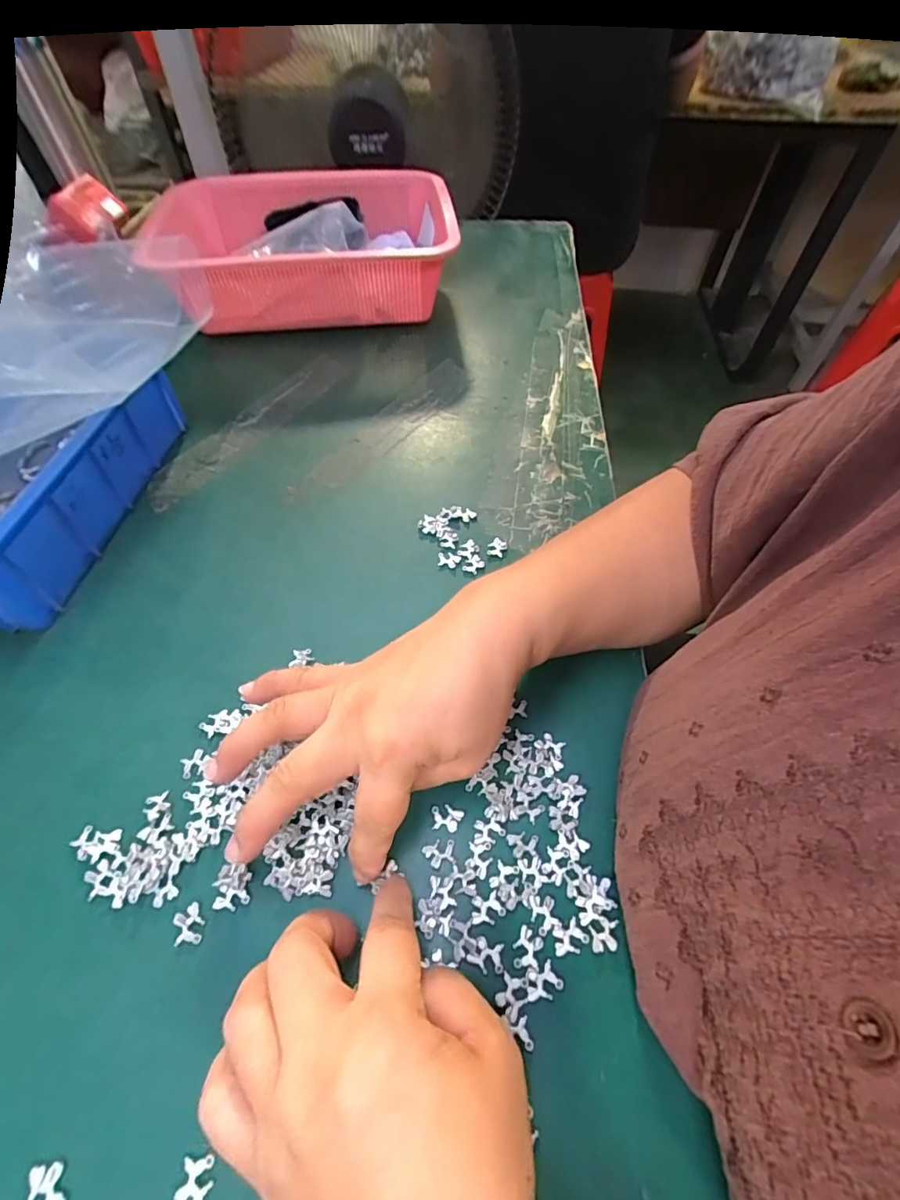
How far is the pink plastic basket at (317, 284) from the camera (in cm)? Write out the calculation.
Edge pixels: (137, 257), (460, 239)
Actual span ≈ 34.0 cm
Apparent span = sqrt((460 - 137)^2 + (257 - 239)^2) = 324 px
Focal length ≈ 510 px
Depth = focal length * actual span / apparent span = 510 * 34.0 / 324 = 53.5 cm
